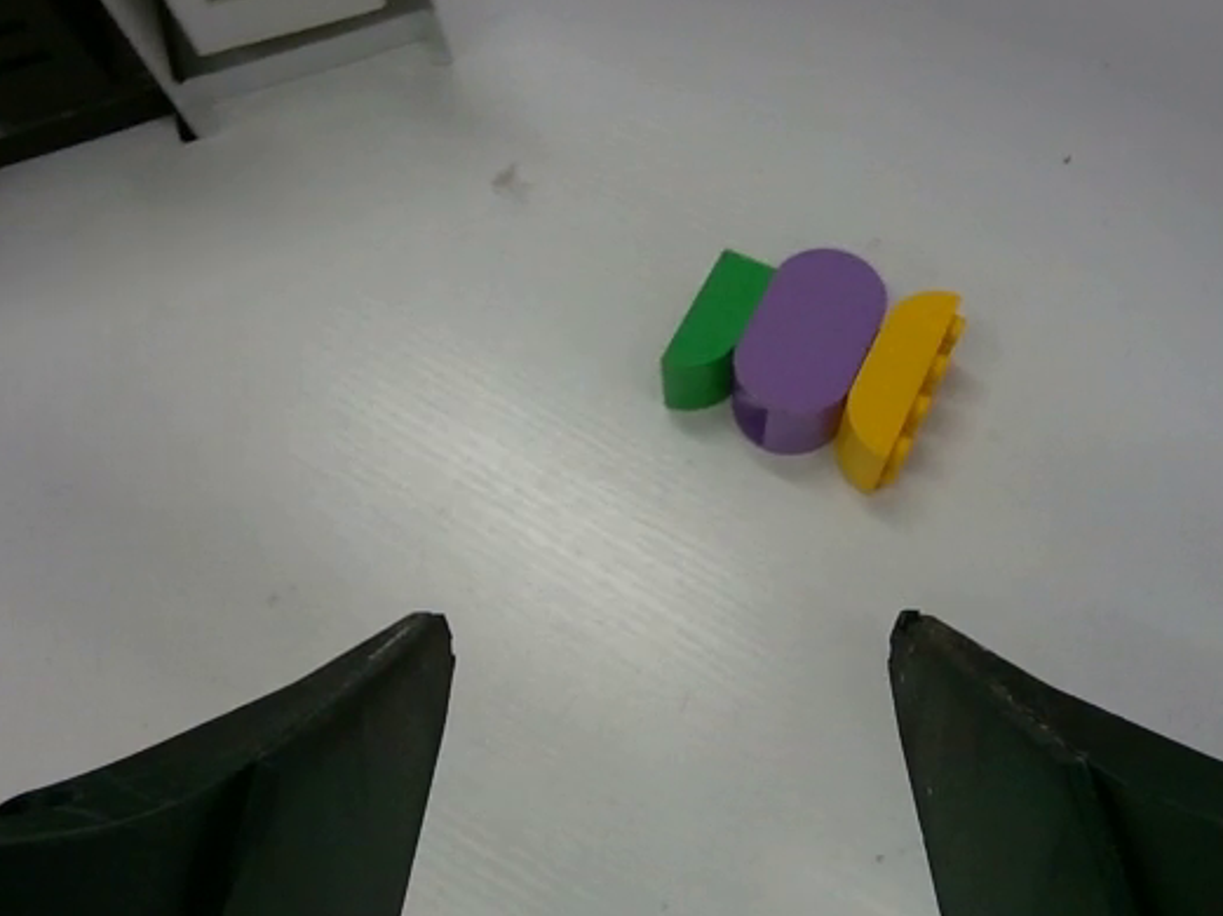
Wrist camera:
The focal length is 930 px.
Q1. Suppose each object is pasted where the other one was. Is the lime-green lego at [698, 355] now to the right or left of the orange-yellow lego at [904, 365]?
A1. right

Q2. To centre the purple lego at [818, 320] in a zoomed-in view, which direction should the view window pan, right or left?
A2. right

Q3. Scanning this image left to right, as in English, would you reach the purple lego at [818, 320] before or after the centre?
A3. after

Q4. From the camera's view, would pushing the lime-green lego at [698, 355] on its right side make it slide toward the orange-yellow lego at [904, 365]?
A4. no

